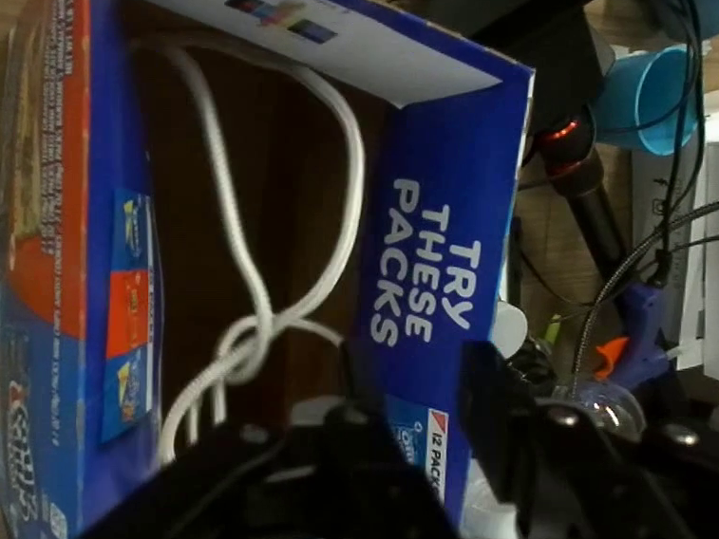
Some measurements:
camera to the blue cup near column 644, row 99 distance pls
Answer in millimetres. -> 532 mm
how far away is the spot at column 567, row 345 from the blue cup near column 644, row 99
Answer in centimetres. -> 22.2 cm
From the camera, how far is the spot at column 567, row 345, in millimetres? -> 640 mm
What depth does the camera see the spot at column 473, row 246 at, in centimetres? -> 28.6 cm
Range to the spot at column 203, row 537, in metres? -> 0.098 m
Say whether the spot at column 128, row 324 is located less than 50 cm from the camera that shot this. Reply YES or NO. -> YES
